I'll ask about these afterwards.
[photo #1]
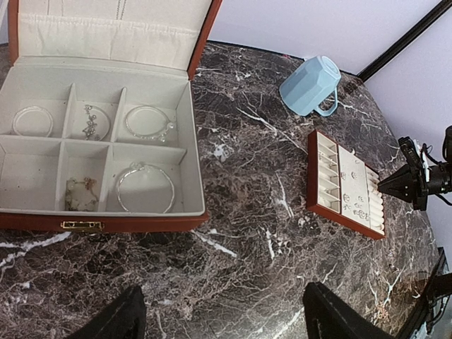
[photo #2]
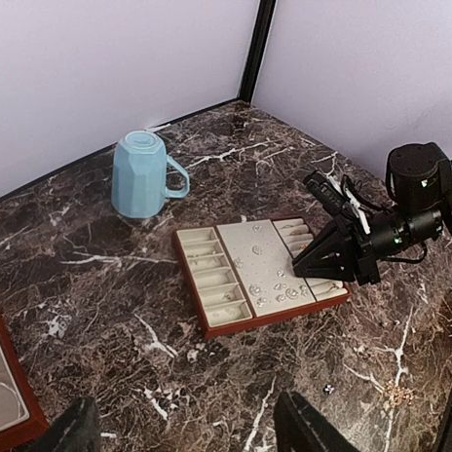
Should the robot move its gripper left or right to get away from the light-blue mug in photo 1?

left

